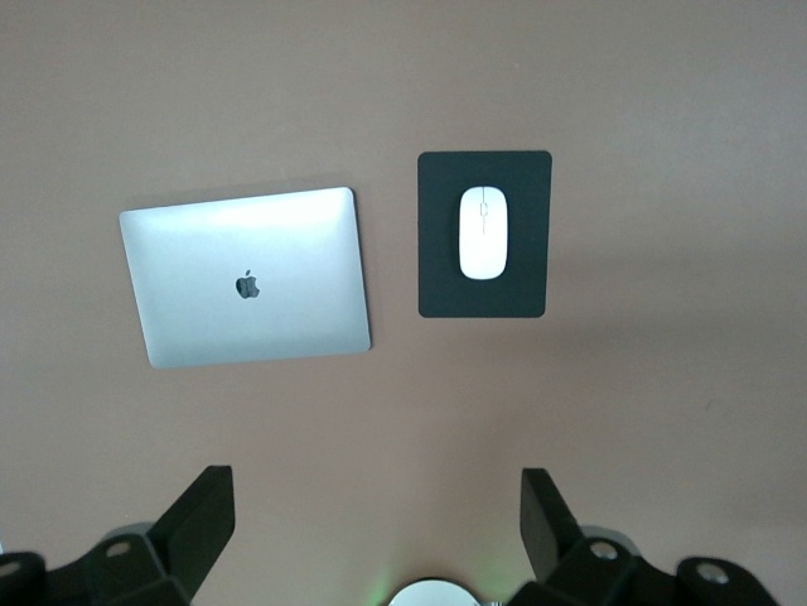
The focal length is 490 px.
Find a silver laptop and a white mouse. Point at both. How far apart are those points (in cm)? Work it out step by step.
Silver laptop: at (247, 278), depth ≈ 63.5 cm
White mouse: at (483, 207), depth ≈ 59.3 cm
Gap in the image plane ≈ 31.1 cm
Depth gap = 63.5 - 59.3 = 4.2 cm
Total distance = sqrt(gap in the image plane^2 + depth gap^2) = sqrt(31.1^2 + 4.2^2) = 31.4 cm
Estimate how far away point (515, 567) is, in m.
0.717
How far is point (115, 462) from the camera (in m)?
0.705
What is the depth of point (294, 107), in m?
0.597
